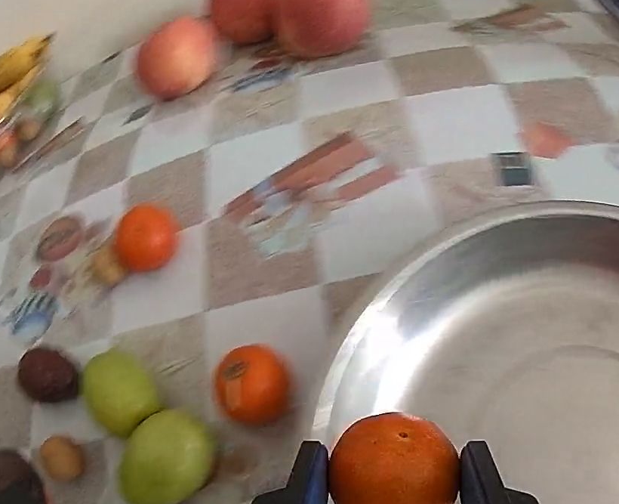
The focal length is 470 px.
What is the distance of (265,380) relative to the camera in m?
0.184

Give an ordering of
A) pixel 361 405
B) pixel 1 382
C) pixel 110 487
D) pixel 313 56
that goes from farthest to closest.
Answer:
1. pixel 313 56
2. pixel 1 382
3. pixel 110 487
4. pixel 361 405

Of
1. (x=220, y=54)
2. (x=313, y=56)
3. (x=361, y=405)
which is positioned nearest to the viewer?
(x=361, y=405)

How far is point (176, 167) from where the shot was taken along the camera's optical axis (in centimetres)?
31.0

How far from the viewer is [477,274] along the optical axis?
0.648ft

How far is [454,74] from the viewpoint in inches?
11.37

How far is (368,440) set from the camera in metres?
0.108

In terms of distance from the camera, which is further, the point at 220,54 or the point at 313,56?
the point at 220,54

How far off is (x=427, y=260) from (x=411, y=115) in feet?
0.408

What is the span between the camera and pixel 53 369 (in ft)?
0.743

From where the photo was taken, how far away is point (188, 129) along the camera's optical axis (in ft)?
1.082

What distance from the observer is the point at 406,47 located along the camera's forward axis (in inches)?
12.97

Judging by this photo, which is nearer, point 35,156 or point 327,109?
point 327,109

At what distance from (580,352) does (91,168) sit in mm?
362

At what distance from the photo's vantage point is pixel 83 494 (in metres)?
0.204

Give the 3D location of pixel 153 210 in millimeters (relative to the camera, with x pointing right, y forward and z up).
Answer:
(-90, 256, 26)

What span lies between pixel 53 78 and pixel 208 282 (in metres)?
0.427

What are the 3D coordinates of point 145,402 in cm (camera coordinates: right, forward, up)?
(-7.7, 19.5, -6.5)

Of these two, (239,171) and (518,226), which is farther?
(239,171)

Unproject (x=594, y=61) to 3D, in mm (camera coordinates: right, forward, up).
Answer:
(196, 272, 150)

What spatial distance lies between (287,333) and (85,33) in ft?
1.494

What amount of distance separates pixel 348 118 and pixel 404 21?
14.8cm

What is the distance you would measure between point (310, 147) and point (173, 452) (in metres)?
0.190
